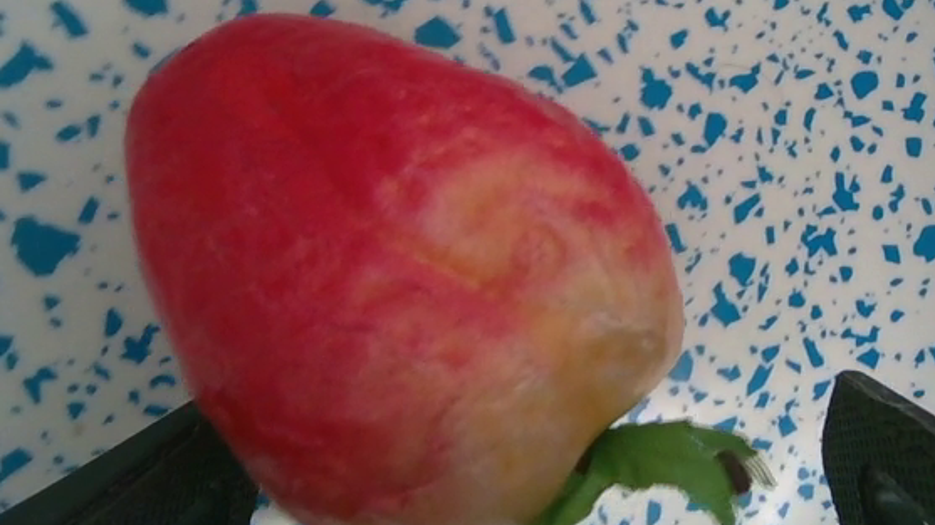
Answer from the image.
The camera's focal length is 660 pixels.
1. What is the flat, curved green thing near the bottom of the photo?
A leaf, possibly artificial
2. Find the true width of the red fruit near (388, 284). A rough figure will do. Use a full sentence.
The width of the red fruit near (388, 284) is 7 centimeters.
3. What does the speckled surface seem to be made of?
It looks like terrazzo, or a material printed to look like it.
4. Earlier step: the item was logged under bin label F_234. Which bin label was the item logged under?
F_234
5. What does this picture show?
A large red and yellowish fruit-like object with a green leafy piece at one end sits on a white surface with blue speckles, with dark gripper fingers at the lower edges.
